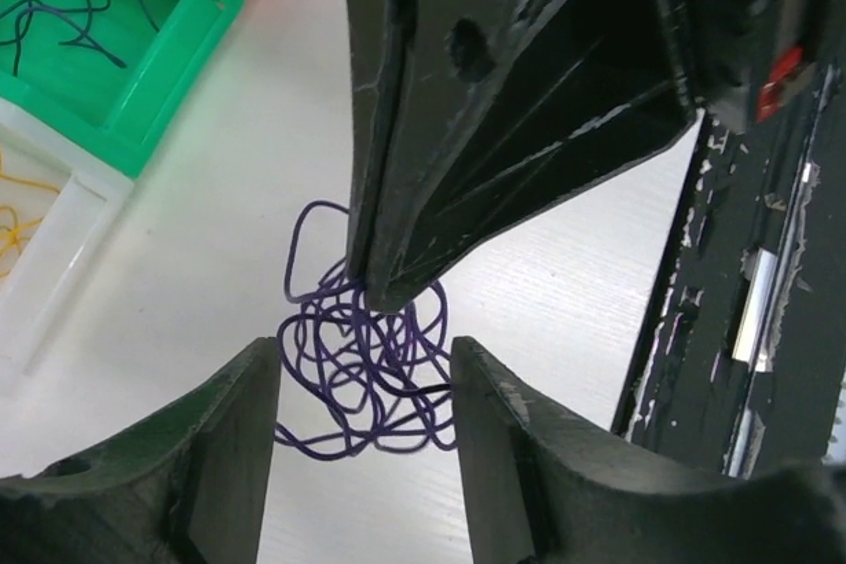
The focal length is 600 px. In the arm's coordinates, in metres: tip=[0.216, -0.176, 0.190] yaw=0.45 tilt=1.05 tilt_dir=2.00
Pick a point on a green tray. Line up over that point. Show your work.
Green tray: at (178, 65)
Going straight down, the gripper lands at: (355, 360)
Gap right in the picture ≈ -0.093 m
Gap up in the picture ≈ 0.152 m
Picture right, in the arm's axes = (cos(yaw), sin(yaw)) = (cos(0.45), sin(0.45)) = (0.900, 0.435)
Picture up, in the arm's axes = (-sin(yaw), cos(yaw)) = (-0.435, 0.900)
Move = gap right × picture right + gap up × picture up = -0.093 × (0.900, 0.435) + 0.152 × (-0.435, 0.900) = (-0.150, 0.096) m
New position = tip + move = (0.216, -0.176) + (-0.150, 0.096) = (0.066, -0.080) m
Distance to move = √((-0.150)² + 0.096²) = 0.178 m
Lined up before the move (within 0.02 m)? 0.178 ≥ 0.02, so no
